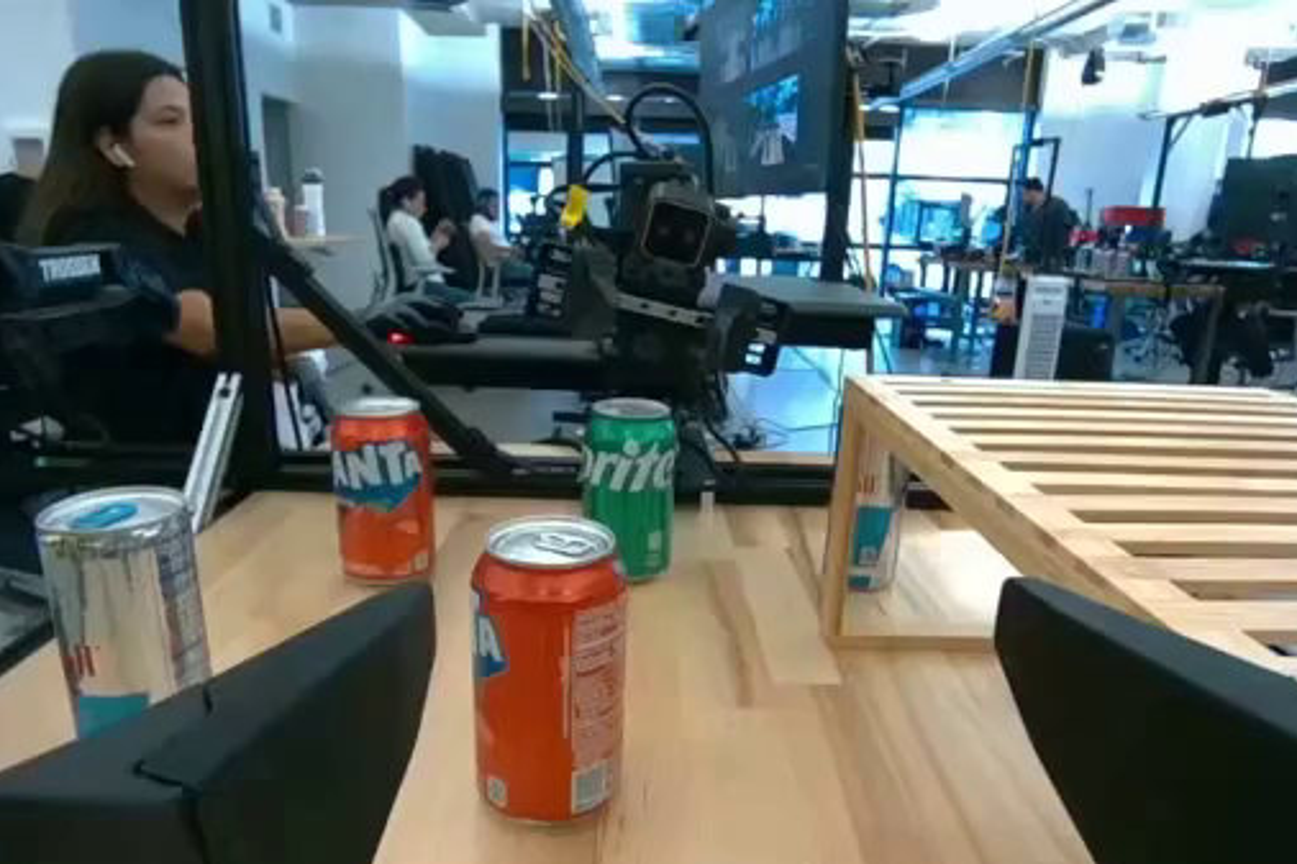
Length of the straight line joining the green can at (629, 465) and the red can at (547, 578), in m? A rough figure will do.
0.25
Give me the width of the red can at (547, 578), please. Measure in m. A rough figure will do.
0.06
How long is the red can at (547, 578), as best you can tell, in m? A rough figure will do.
0.13
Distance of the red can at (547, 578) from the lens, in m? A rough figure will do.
0.32
